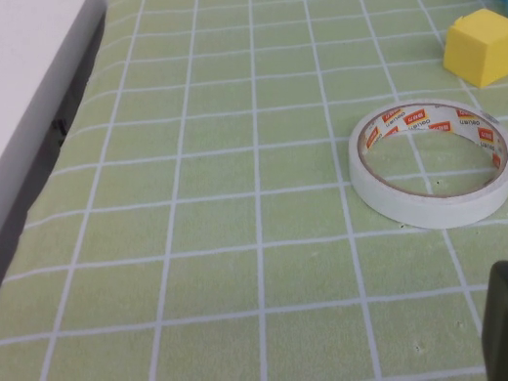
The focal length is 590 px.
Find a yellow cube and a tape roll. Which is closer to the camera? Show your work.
Yellow cube: at (483, 46), depth ~ 39.6 cm
Tape roll: at (435, 212), depth ~ 31.1 cm
Depths: 31.1 < 39.6
Closer to the camera: tape roll
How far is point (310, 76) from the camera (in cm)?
44.2
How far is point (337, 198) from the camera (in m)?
0.341
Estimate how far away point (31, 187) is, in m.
0.449
